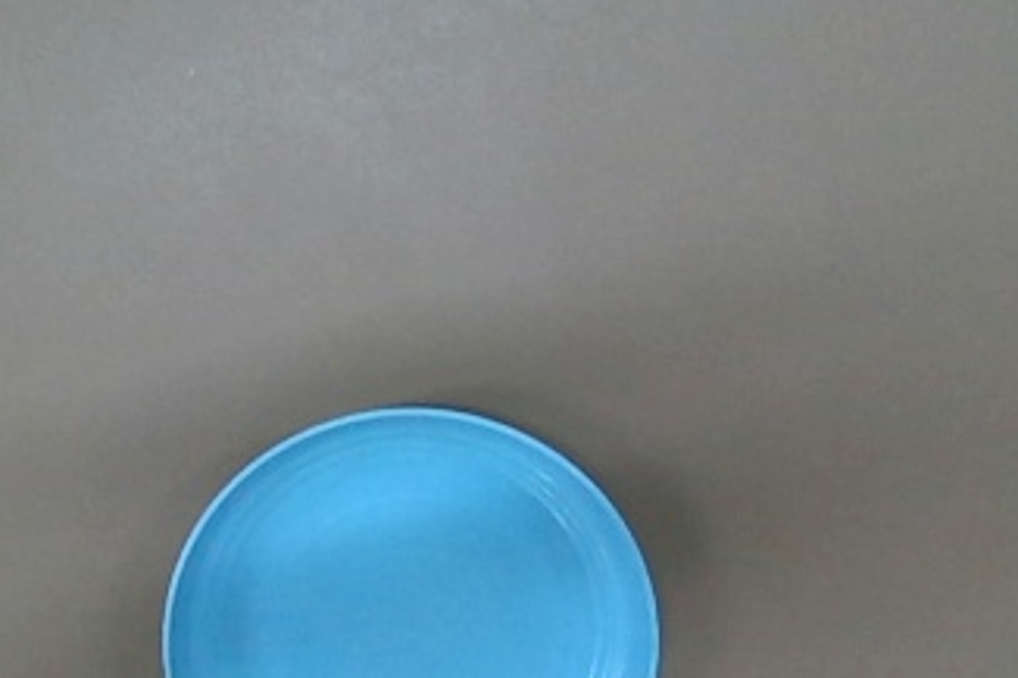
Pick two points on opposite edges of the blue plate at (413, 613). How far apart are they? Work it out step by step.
Real size ~ 19.6 cm
Edge pixels: (167, 642), (657, 642)
Size in pixels = 657 - 167 = 490 px
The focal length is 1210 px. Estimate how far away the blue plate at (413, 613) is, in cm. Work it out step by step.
Distance = focal length * real size / size in pixels = 1210 * 19.6 / 490 = 48.4 cm
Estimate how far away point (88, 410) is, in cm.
49.2
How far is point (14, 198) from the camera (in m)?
0.48
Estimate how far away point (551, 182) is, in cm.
47.5
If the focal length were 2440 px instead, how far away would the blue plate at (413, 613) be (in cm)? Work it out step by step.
Distance = focal length * real size / size in pixels = 2440 * 19.6 / 490 = 97.6 cm
